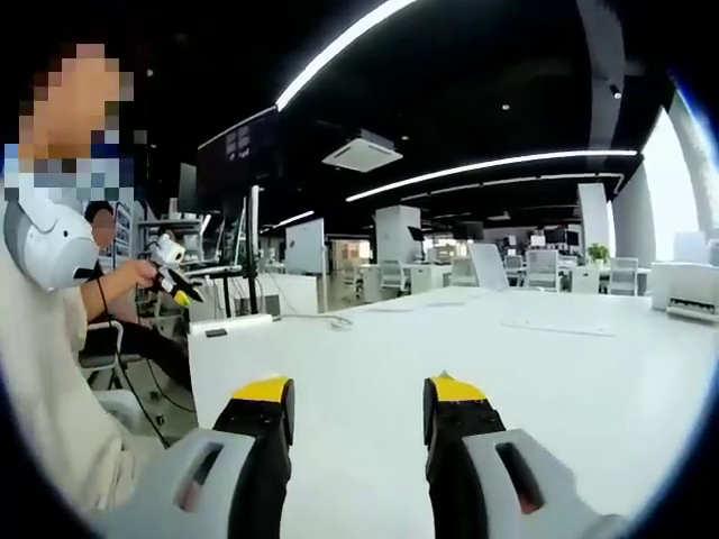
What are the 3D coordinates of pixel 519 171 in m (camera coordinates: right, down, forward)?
(3.322, -2.117, 3.734)

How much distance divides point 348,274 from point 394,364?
4731 millimetres

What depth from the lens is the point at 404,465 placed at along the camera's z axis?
13.4 cm

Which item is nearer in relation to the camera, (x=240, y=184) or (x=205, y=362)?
(x=205, y=362)

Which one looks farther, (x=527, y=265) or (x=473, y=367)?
(x=527, y=265)

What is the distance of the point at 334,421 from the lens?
0.20 m

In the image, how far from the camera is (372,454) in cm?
15.1

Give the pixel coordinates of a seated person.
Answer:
(45,371)

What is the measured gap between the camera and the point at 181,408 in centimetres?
102.5

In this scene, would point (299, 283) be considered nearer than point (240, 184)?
No

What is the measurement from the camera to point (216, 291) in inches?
63.66

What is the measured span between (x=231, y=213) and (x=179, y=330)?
186.7 centimetres

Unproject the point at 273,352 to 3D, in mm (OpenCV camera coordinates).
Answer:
(-148, 137, 377)

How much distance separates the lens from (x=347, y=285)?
5.04 metres

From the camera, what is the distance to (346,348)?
40.3 centimetres

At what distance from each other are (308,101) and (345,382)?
9.681 feet

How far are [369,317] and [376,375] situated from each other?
338 mm

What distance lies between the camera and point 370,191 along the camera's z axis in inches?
185.03
